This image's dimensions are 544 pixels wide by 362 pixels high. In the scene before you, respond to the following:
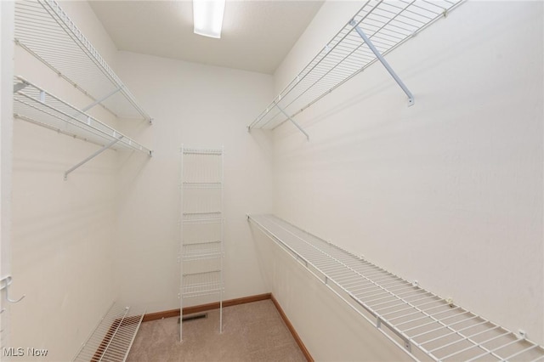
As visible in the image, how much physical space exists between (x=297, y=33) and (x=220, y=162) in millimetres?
1446

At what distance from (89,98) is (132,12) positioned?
0.74 metres

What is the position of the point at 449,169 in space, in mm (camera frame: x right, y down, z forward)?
(631, -41, 729)

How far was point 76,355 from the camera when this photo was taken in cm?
141

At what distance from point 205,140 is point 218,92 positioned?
1.89 feet

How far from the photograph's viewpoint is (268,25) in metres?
1.70

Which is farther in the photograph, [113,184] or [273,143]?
[273,143]

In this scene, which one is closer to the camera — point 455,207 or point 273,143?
point 455,207

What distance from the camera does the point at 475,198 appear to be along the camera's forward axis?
26.0 inches

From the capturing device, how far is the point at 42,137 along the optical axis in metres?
1.11

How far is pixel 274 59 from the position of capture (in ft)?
7.21

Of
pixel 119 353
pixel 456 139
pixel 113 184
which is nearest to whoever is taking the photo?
pixel 456 139

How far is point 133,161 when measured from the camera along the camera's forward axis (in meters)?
2.08

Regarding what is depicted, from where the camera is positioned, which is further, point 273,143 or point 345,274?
point 273,143

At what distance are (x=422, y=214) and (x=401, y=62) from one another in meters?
0.66

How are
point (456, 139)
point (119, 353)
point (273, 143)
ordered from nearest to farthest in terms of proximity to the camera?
point (456, 139), point (119, 353), point (273, 143)

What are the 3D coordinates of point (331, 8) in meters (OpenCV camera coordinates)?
(0.40, -1.17, 1.39)

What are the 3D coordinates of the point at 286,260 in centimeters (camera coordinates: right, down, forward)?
(15, 79, 203)

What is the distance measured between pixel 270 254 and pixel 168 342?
1.21m

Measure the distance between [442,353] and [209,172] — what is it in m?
2.16

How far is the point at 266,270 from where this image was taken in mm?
2432

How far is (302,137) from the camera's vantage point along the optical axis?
1805 mm

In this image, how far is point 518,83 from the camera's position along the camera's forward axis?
57 centimetres
